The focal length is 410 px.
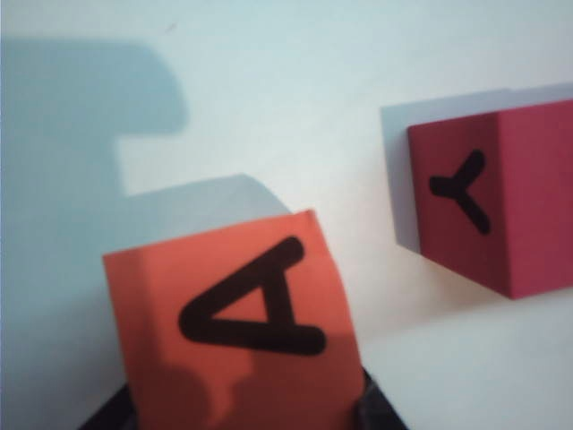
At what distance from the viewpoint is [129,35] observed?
130mm

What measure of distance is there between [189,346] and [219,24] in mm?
102

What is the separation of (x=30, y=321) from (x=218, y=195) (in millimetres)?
75

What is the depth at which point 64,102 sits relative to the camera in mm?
130

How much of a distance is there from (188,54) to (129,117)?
2.8 centimetres

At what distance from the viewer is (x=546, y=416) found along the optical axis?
0.571 feet

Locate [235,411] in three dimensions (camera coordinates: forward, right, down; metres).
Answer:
(0.085, -0.012, 0.041)

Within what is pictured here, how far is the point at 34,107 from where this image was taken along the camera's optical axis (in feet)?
0.421

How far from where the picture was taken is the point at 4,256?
0.434 feet

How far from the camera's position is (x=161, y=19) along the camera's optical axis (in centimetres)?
13.1

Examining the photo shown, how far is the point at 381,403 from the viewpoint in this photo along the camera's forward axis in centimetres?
8.3

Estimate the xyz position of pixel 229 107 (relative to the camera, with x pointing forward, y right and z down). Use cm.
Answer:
(13.8, -2.2, -3.7)

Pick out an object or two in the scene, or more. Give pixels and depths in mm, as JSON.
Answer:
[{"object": "orange block", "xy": [235, 331], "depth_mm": 88}, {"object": "pink block", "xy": [497, 202], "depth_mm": 107}]

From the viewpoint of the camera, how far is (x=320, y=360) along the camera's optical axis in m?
0.088

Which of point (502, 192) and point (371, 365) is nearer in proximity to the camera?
point (502, 192)

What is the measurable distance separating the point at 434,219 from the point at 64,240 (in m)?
0.125

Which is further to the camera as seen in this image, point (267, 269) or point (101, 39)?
point (101, 39)

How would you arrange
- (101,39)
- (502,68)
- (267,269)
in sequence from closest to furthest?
(267,269), (101,39), (502,68)
